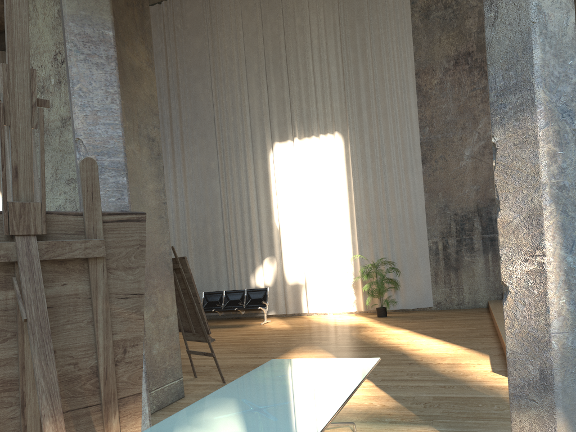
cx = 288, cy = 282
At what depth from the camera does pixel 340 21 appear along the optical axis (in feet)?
38.3

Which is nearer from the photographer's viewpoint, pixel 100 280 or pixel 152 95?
pixel 100 280

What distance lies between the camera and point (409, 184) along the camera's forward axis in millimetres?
11405

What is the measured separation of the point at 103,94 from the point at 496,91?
2.55m

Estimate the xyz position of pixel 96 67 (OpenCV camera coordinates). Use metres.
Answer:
(-1.33, -1.49, 3.43)

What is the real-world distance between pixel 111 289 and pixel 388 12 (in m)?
12.1

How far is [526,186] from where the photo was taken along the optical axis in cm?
256

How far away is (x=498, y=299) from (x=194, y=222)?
7883 mm

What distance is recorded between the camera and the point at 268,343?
867 cm

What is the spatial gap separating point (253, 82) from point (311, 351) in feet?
26.4

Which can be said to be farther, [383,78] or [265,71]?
[265,71]

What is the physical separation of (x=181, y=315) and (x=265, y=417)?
143 inches

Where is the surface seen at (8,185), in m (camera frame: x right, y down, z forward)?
(-8.84, -3.06, 15.62)

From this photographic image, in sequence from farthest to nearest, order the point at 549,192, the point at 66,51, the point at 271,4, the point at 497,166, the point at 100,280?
the point at 271,4, the point at 66,51, the point at 497,166, the point at 549,192, the point at 100,280

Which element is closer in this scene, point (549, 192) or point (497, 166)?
point (549, 192)

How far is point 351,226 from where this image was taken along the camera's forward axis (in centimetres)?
1198

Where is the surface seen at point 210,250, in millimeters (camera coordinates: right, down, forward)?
(-2096, -883, 13299)

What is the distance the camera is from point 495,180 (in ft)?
8.96

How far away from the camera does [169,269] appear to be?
527cm

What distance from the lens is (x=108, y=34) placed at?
3459 mm

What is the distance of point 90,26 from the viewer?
3411 mm

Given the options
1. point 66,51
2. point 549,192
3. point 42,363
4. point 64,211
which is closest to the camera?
point 42,363

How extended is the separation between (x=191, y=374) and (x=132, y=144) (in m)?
3.10
